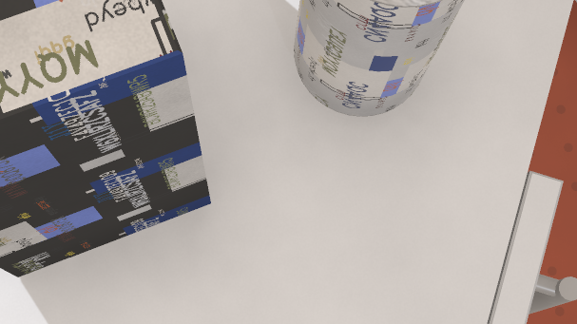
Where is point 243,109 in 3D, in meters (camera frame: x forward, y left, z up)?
(0.443, 0.018, 0.021)

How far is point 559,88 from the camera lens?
700mm

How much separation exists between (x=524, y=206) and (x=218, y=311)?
0.127 meters

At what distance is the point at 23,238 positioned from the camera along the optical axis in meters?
0.364

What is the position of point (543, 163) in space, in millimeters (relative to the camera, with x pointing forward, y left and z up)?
(690, -158, -1)

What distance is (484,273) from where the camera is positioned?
432mm

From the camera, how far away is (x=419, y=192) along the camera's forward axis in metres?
0.438

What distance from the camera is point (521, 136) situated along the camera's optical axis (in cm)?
44.4

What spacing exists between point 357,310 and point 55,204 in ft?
0.459

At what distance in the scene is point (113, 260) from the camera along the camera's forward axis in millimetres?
429

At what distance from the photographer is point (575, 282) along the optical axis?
19.71 inches

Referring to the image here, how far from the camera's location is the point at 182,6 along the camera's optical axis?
45.1cm

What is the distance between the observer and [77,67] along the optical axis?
0.244m

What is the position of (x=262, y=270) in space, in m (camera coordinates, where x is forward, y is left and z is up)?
(0.430, 0.010, -0.042)
